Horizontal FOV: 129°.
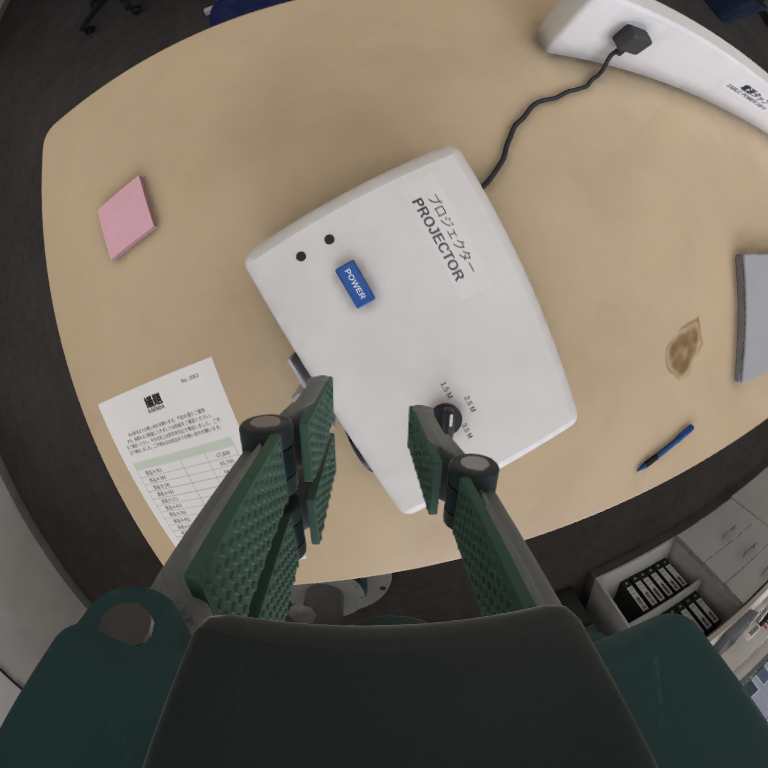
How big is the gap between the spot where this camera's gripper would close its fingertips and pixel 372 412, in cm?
10.3

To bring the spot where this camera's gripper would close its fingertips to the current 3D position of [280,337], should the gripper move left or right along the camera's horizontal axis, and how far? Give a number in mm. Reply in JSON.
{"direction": "left", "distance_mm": 101}

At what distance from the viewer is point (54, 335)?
98.4 centimetres

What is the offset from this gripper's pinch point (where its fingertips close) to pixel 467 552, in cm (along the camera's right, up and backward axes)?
(3.4, -2.5, 7.1)

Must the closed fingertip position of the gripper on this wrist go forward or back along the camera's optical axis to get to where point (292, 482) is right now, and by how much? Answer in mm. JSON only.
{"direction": "back", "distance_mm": 54}

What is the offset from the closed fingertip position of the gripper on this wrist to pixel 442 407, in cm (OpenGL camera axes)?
(5.4, 1.2, -9.8)

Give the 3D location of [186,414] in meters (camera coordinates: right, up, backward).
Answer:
(-0.236, -0.036, -0.358)

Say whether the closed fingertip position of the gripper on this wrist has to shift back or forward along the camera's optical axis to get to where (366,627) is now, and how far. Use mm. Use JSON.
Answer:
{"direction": "back", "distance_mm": 152}

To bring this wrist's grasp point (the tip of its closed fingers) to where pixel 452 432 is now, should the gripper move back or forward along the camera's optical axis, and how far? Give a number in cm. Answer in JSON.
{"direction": "forward", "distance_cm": 8.8}

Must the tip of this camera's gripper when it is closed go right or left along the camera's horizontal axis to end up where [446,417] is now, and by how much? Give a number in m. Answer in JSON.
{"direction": "right", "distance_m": 0.055}

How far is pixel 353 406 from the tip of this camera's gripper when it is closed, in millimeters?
103

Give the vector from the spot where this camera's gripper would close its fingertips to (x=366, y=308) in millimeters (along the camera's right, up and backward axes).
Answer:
(-7, 88, -80)

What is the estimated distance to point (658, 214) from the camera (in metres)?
0.309

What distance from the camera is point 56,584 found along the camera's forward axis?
125.8 cm

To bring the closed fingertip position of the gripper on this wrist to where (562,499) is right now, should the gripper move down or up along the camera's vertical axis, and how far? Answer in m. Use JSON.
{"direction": "down", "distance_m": 0.132}

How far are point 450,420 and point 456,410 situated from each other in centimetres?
1.8

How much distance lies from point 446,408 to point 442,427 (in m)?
0.017

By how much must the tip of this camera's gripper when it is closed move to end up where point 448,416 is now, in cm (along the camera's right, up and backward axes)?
(5.6, 0.6, -8.4)

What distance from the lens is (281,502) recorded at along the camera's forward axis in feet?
0.343

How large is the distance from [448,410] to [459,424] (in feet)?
0.078
